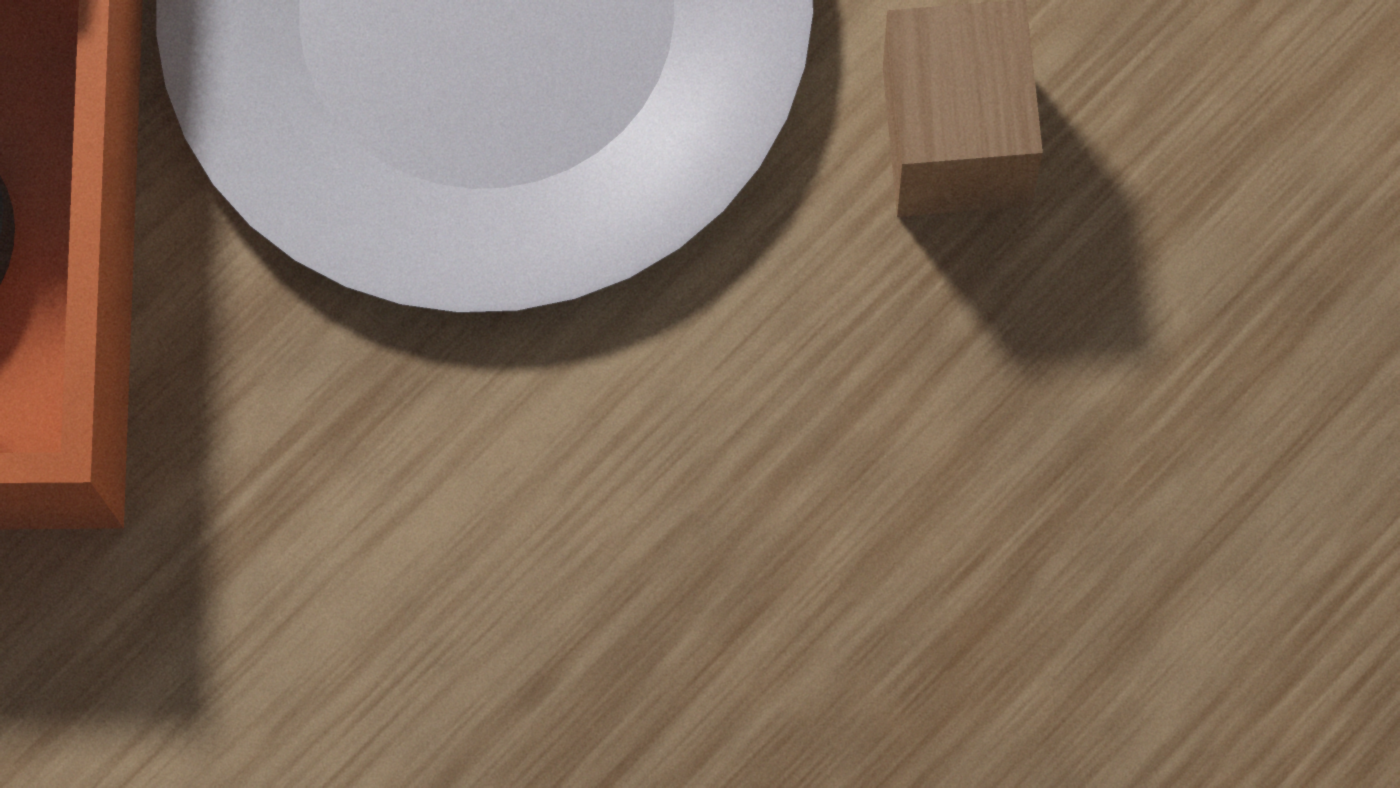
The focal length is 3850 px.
Report the depth value at the spot at (1251, 372). [feet] Roughly is fine. Reply in plain English.

Somewhere near 5ft.

Report the depth value at the spot at (10, 681). [feet] Roughly is fine. Reply in plain English.

Somewhere near 5ft.

Report the depth value at the spot at (80, 406). [feet] Roughly is fine. Reply in plain English.

Somewhere near 5ft.

Report the depth value at the spot at (1072, 426). [feet] Roughly is fine. Reply in plain English.

Somewhere near 5ft.

Report the depth value at the spot at (33, 313). [feet] Roughly is fine. Reply in plain English.

Somewhere near 5ft.

Report the depth value at the spot at (90, 509). [feet] Roughly is fine. Reply in plain English.

Somewhere near 5ft.

What's the z-distance of the spot at (51, 39) from the camera in feet? Roughly is fine. Reply in plain English.

The camera is 5ft from the spot at (51, 39).

